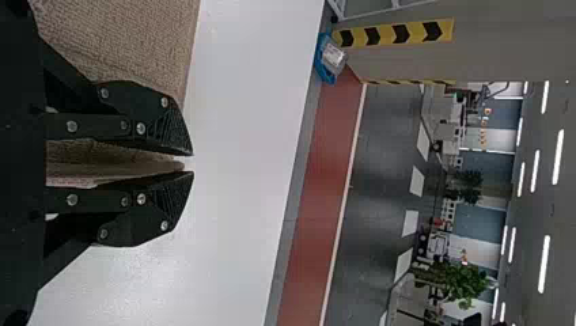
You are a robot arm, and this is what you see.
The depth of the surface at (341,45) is 2.2 m.
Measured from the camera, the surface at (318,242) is 2.5 m away.
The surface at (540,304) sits 6.3 m from the camera.
